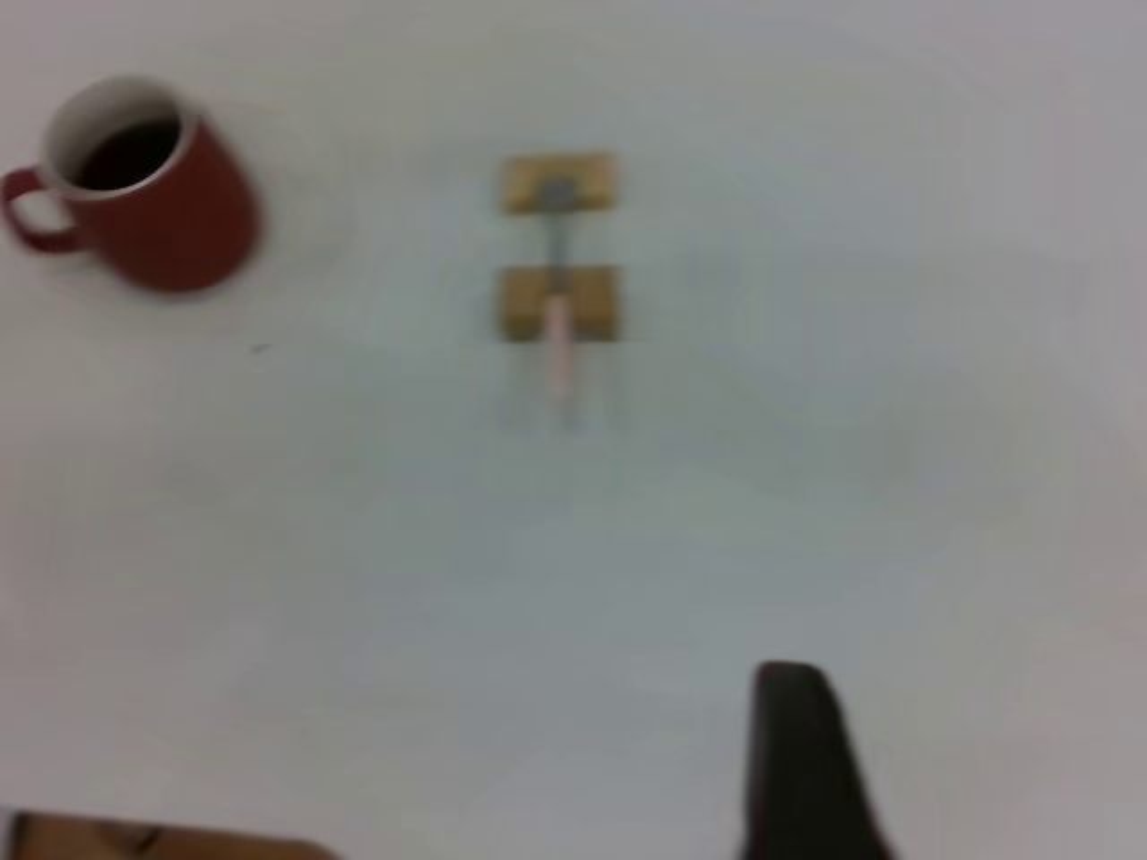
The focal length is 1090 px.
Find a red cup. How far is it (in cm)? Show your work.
Location: (176, 228)
Opposite edges: (96, 254), (205, 120)
Apparent size = √((205 − 96)² + (254 − 120)²) = 173 px
Physical size ≈ 8.7 cm
Distance from the camera = focal length × physical size ÷ apparent size = 1090 × 8.7 ÷ 173 = 54.8 cm
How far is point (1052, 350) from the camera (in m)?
0.545
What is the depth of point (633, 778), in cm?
47.1
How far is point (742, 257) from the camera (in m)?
0.582
